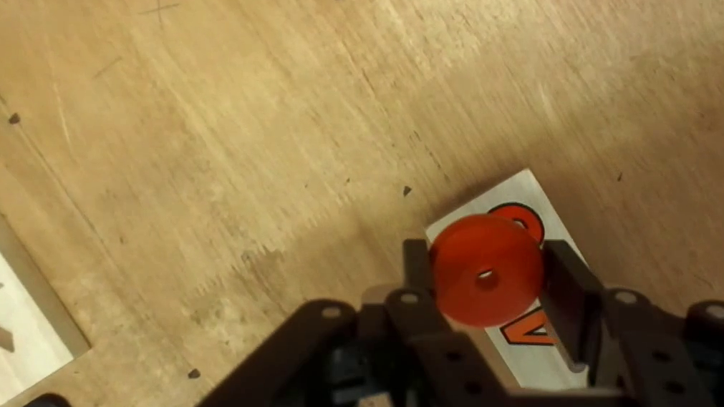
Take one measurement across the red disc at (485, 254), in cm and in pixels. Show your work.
True span ≈ 3.5 cm
Edge pixels: (481, 215), (495, 325)
Span in the image = √((495 - 481)² + (325 - 215)²) = 111 px
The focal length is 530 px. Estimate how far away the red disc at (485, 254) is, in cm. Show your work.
Distance = focal length · true span / span in the image = 530 · 3.5 / 111 = 16.7 cm
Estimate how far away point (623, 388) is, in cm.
9.7
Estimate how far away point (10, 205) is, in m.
0.263
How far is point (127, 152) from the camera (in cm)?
25.3
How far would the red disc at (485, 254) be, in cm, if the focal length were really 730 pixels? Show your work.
Distance = focal length · true span / span in the image = 730 · 3.5 / 111 = 23.0 cm
